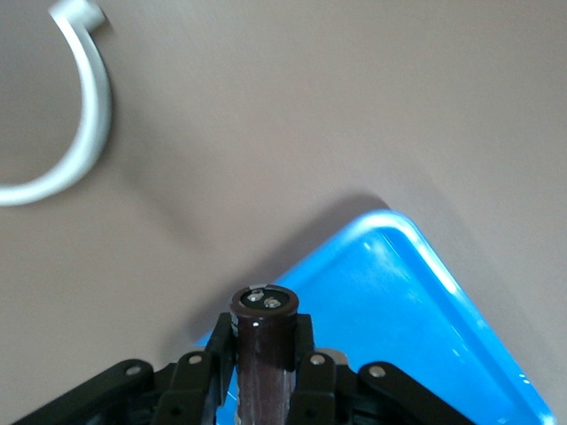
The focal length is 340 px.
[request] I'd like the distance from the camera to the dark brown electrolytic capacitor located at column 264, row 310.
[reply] 0.141 metres.
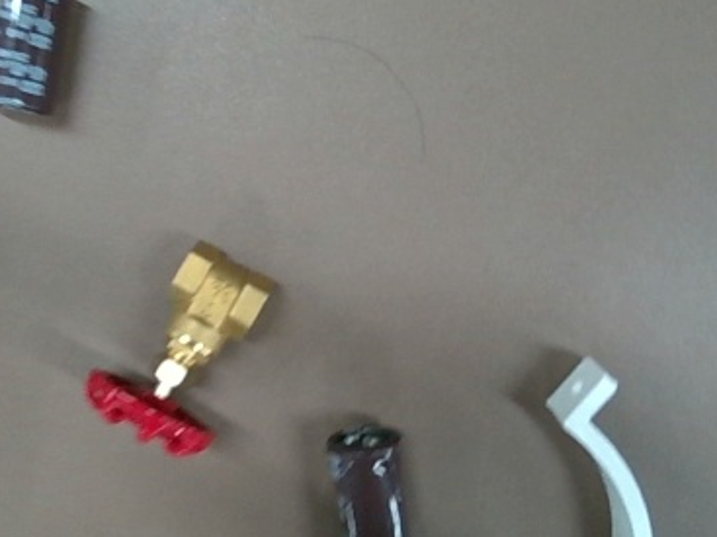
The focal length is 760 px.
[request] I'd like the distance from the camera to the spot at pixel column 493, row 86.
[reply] 0.297 metres.
